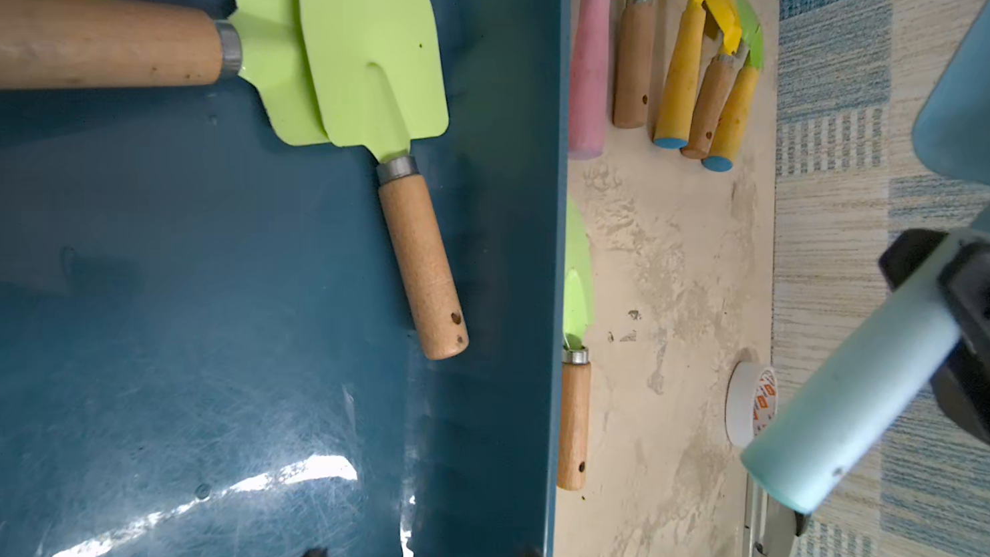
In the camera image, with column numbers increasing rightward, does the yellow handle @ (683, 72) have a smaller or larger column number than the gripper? Larger.
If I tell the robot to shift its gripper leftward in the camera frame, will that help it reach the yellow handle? No.
